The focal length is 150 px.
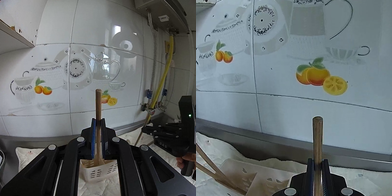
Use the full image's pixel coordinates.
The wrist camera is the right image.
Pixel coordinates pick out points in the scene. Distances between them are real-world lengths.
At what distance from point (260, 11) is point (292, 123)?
0.851 feet

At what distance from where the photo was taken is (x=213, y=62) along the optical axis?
0.35 metres

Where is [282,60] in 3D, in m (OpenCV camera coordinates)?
(-0.023, -0.075, 0.290)

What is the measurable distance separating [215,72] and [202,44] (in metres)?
0.10

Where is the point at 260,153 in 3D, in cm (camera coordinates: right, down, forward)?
(-9.5, 14.6, 37.5)

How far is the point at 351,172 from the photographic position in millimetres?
284

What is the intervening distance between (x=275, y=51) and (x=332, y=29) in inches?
4.64

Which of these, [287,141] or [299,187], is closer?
[299,187]

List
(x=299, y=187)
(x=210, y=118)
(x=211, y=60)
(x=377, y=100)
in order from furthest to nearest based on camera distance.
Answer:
(x=210, y=118) > (x=211, y=60) > (x=377, y=100) > (x=299, y=187)

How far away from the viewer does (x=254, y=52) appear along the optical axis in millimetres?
305

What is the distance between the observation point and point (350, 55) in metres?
0.24

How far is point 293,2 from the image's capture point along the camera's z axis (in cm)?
24.1

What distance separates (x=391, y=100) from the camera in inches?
9.35

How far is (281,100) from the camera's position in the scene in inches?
12.76

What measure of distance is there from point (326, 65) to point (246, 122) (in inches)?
10.10

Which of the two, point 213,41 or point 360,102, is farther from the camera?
point 213,41

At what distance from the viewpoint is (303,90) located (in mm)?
298
